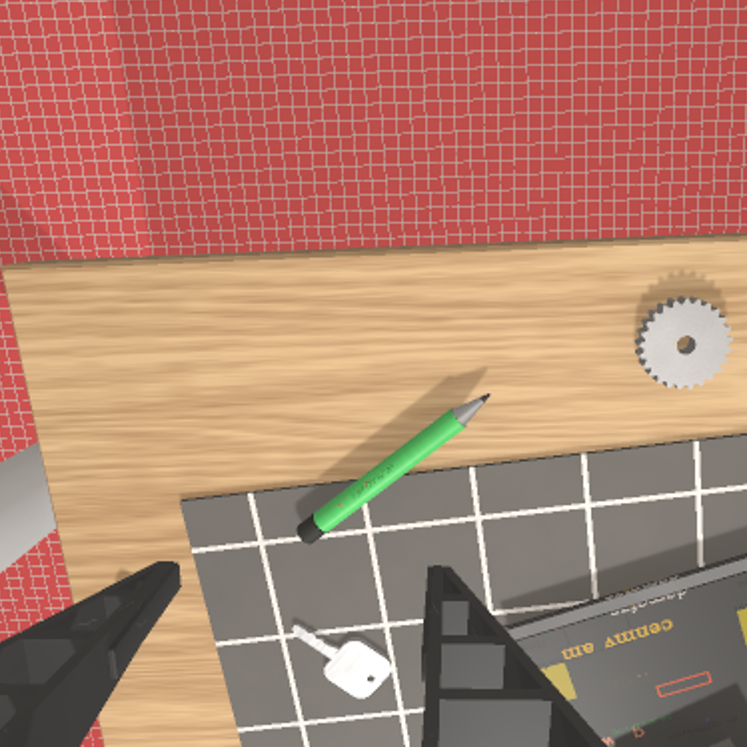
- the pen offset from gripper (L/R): 0.010 m to the right
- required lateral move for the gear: Right
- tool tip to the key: 0.179 m
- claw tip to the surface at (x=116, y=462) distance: 0.178 m
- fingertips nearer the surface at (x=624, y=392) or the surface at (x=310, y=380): The surface at (x=310, y=380)
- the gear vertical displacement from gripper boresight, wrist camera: 0.031 m up
